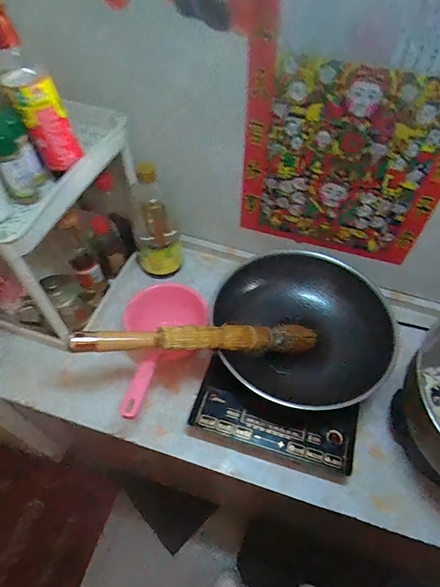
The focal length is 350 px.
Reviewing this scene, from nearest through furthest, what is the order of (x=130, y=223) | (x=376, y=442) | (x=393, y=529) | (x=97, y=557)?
(x=393, y=529) → (x=376, y=442) → (x=130, y=223) → (x=97, y=557)

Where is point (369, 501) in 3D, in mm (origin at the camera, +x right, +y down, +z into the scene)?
(244, 340, 531)

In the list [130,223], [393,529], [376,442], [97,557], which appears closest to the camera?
[393,529]

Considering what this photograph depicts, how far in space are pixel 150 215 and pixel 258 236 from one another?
9.02 inches

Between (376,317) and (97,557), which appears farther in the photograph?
(97,557)

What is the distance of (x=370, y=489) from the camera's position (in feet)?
1.78

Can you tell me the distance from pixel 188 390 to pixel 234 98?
50.5 cm

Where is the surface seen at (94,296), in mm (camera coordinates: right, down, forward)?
(-250, 10, 720)

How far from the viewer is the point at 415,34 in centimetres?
42.7

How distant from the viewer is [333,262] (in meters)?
0.67

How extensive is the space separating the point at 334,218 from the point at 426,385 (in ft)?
1.13

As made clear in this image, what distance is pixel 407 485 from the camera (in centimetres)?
54.4

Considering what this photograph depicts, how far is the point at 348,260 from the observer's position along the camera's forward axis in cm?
75.8

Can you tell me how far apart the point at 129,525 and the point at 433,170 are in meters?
1.26

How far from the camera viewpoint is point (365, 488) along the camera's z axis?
544 millimetres

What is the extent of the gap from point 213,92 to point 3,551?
1.32 meters

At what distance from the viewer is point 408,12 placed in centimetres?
42.2

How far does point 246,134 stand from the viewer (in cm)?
61.7

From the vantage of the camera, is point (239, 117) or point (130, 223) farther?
point (130, 223)

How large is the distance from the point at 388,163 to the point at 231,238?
349 millimetres

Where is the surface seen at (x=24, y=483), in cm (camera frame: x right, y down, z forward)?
(-62.0, 60.8, 109.8)

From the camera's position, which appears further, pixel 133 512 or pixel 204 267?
pixel 133 512

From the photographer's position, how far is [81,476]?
1120 millimetres
